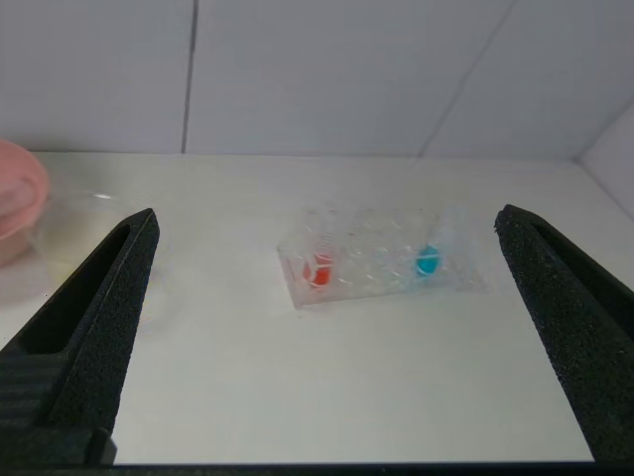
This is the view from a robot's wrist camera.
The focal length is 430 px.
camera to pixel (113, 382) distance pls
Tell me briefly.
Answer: Somewhere near 0.085 m.
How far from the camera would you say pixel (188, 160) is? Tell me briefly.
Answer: That's 0.581 m.
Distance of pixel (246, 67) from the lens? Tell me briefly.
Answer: Maybe 0.503 m.
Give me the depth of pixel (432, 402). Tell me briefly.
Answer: Roughly 0.464 m from the viewpoint.
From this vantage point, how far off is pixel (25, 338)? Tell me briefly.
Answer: It's 0.072 m away.
